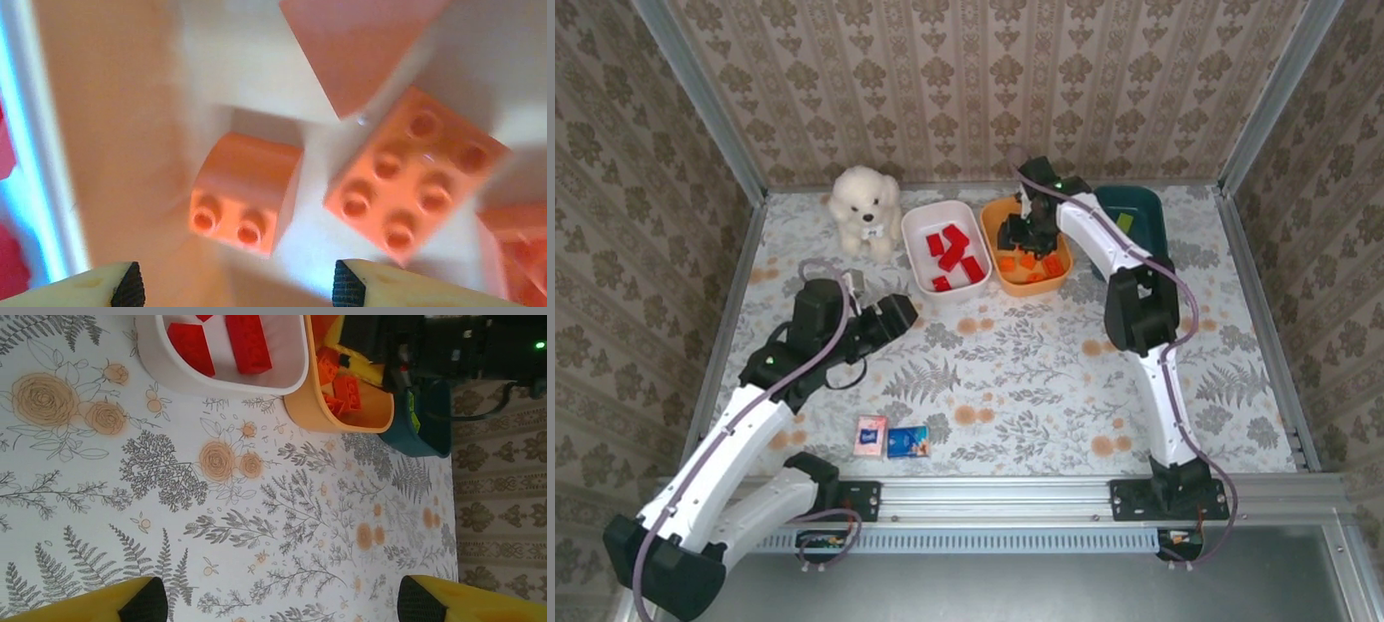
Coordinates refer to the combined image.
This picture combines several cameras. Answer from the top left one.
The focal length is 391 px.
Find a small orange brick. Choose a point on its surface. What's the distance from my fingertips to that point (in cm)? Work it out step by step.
Where the fingertips would meet: pixel (239, 278), depth ~ 9.3 cm
Small orange brick: pixel (246, 191), depth ~ 13.1 cm
Forward = object depth - fingertip depth = 13.1 - 9.3 = 3.8 cm
Right of the fingertips ~ 0.3 cm
Down from the fingertips ~ -1.5 cm
Distance = sqrt(forward**2 + right**2 + down**2) = sqrt(3.8**2 + 0.3**2 + (-1.5)**2) = 4.1 cm
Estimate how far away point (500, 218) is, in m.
0.12
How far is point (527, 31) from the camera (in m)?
0.12
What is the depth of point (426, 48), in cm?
12.7
